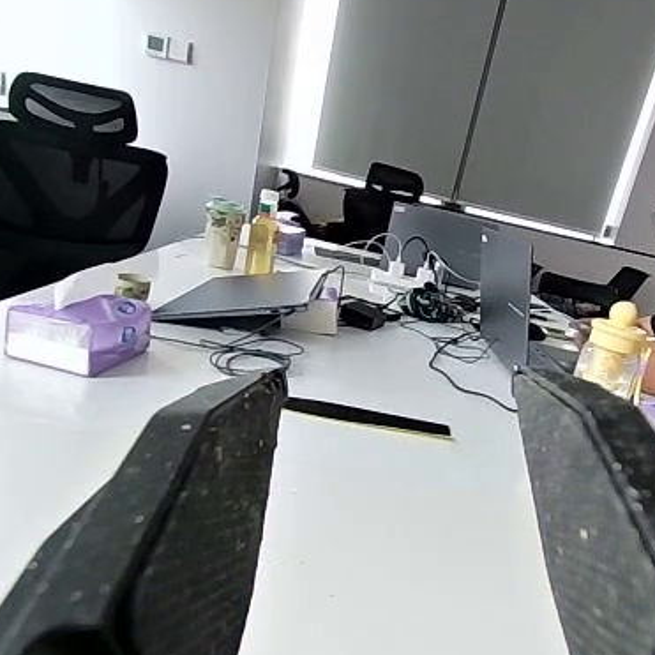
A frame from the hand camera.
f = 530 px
The bottle seen at [611, 357] and the laptop seen at [511, 304]: distance? (in cm) Reply in plain English.
=> They're about 22.2cm apart.
camera to the laptop seen at [511, 304] distance pls
(in cm) Reply in plain English.
=> 90.0cm.
Before the grasp: does the purple box seen at [87, 338] fit within a 4cm grip aperture? (Y/N)
=> N
In this picture, how far from the camera is the purple box seen at [87, 338]? (in cm) Reply in plain English.
=> 55.5cm.
